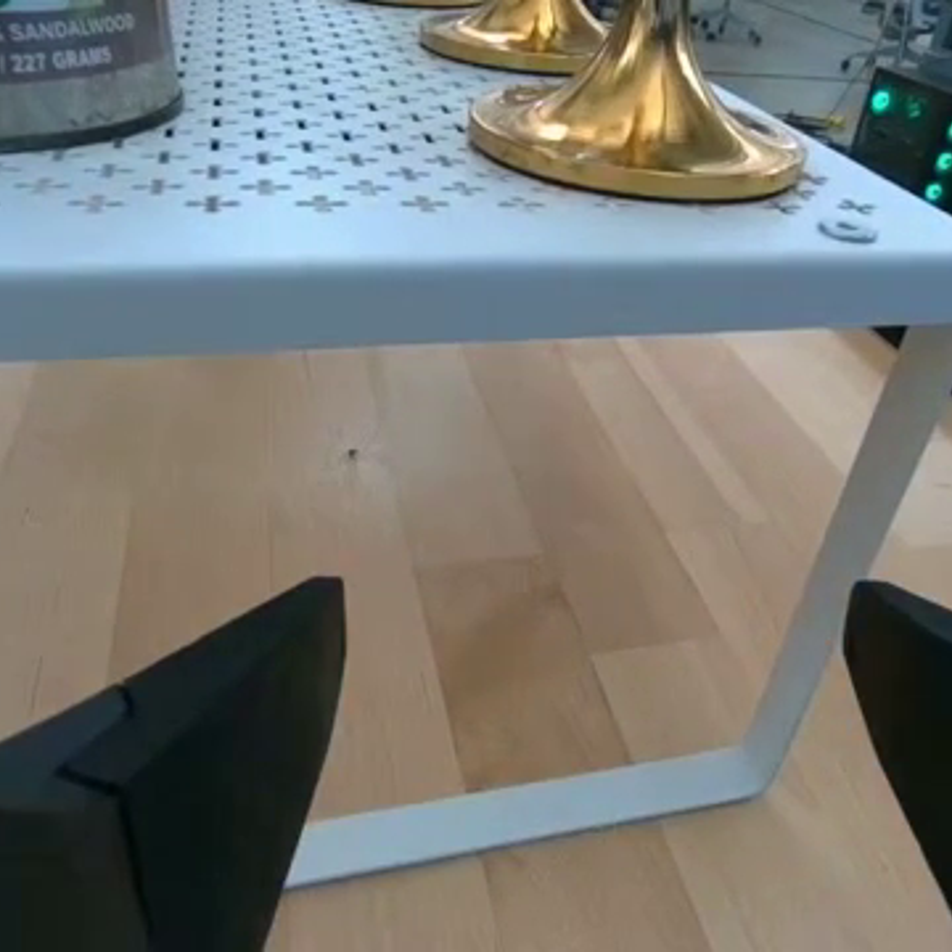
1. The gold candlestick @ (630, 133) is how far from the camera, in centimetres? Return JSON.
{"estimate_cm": 14.8}
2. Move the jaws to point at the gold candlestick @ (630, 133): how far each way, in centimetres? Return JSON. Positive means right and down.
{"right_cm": 0.8, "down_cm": -5.8}
